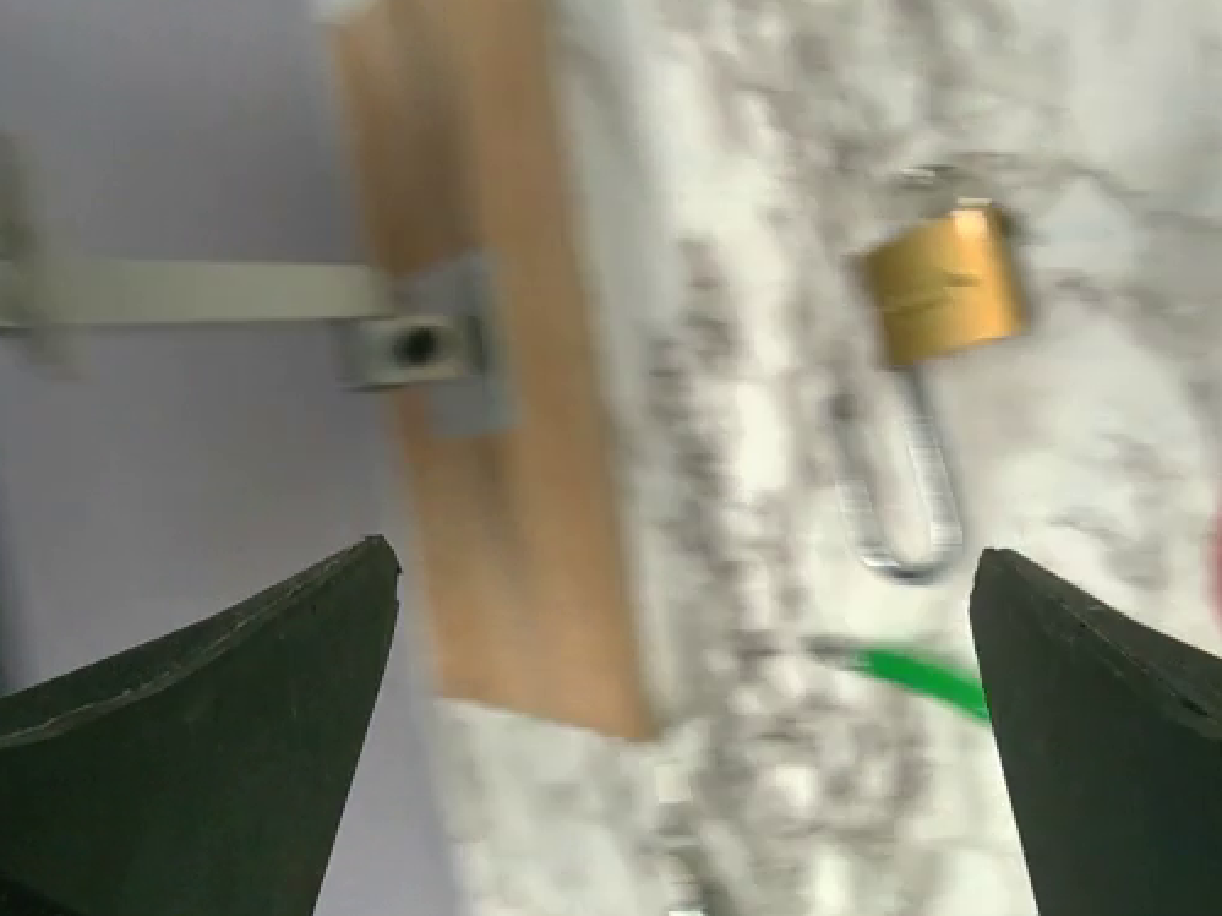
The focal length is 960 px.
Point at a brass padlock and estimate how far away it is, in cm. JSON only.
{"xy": [944, 282], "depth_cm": 33.1}
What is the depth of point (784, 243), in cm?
39.7
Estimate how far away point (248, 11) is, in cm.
63.2
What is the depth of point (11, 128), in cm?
53.2
